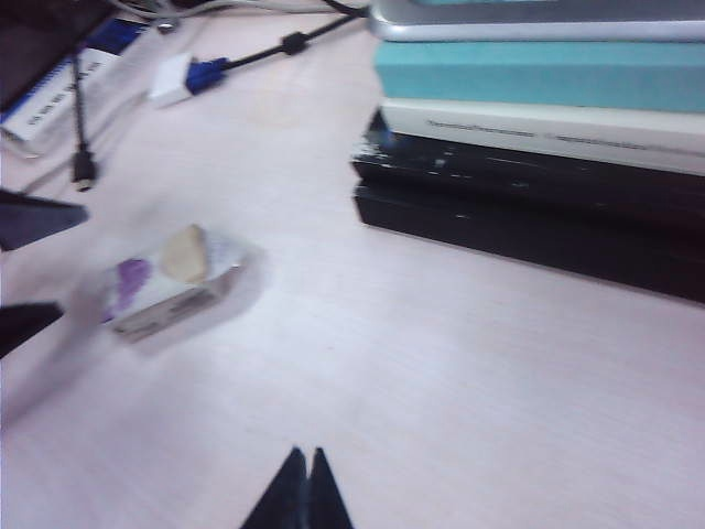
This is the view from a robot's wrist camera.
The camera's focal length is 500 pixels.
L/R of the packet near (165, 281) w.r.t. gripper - left
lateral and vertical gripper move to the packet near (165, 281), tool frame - left 12.0 centimetres, down 9.8 centimetres
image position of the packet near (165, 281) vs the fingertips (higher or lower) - higher
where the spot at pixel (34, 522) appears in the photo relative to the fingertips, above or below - below
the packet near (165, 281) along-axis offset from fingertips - 20.6 centimetres
